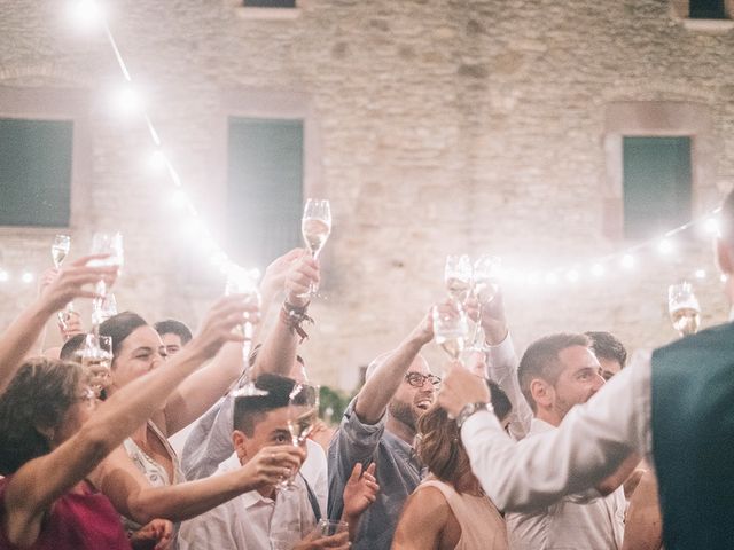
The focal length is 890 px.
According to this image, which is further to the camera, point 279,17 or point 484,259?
point 279,17

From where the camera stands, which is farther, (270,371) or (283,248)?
(283,248)

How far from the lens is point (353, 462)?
3094 mm

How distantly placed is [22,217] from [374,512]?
745cm

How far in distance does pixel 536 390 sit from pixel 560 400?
0.11 metres

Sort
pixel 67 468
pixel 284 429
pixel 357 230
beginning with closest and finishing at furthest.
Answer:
pixel 67 468 < pixel 284 429 < pixel 357 230

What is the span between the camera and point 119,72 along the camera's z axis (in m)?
9.38

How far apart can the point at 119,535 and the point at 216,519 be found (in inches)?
18.7

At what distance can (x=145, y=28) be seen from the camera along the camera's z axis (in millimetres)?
9391

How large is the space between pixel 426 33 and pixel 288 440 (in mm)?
7348

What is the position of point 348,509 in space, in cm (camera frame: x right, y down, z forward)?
(-6, 77, 291)

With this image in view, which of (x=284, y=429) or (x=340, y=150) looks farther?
(x=340, y=150)

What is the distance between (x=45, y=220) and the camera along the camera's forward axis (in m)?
9.48

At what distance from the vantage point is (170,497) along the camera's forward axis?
94.5 inches

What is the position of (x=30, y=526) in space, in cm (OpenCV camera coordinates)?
(-80, 60, 212)

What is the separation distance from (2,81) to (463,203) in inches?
197

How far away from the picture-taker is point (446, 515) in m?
2.71

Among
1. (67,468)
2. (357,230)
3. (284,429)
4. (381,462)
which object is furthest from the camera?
(357,230)

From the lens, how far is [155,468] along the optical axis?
303 cm

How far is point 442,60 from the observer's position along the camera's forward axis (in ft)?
30.8

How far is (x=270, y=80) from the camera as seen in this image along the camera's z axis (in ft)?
30.9

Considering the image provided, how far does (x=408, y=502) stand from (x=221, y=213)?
6981 millimetres

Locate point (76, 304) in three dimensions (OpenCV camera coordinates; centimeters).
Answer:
(-288, 29, 884)
